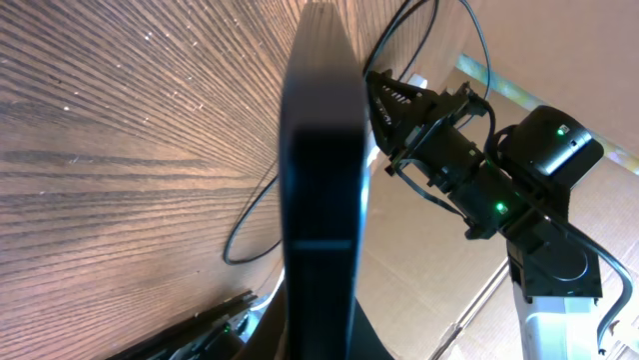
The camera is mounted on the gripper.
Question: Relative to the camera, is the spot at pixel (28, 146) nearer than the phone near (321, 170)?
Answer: nope

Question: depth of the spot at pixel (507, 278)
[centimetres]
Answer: Maybe 86.9 cm.

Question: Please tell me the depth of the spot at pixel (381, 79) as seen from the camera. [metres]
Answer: 0.363 m from the camera.

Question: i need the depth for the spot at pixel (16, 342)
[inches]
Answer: About 7.1 in.

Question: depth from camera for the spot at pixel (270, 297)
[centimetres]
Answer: Close to 64.5 cm.

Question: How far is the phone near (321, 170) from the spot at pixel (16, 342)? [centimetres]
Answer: I'd say 23.7 cm.

